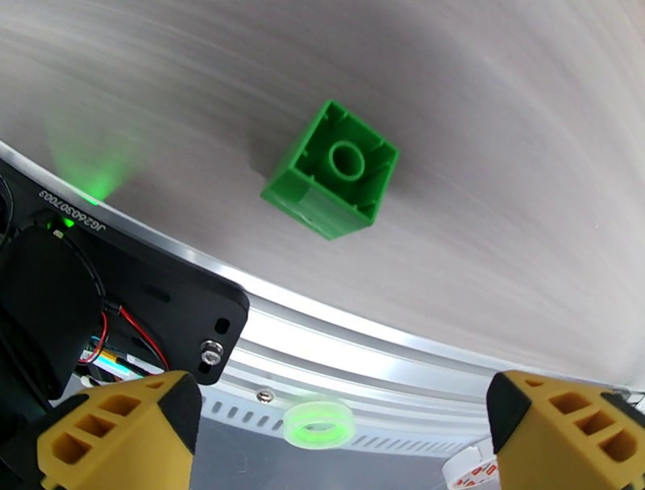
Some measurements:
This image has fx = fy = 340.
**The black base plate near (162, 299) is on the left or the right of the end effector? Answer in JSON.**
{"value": "left"}

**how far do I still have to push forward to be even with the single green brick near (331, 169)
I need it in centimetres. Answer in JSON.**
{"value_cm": 4.4}

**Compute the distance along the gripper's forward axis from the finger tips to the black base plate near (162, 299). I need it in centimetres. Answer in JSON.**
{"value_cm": 5.5}

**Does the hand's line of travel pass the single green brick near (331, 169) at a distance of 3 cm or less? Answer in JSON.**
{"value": false}

